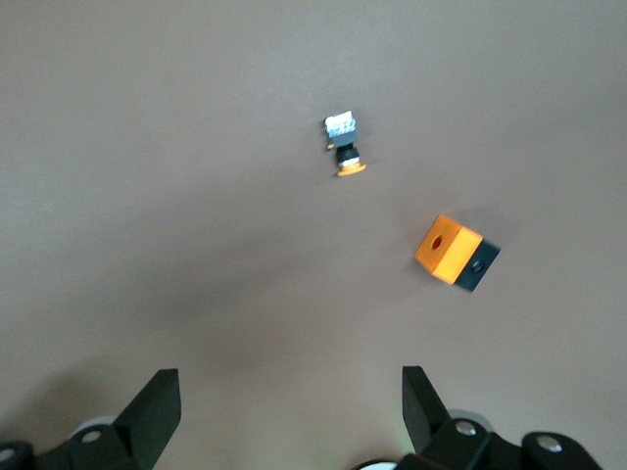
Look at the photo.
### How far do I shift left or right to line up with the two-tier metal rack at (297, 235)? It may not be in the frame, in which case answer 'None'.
None

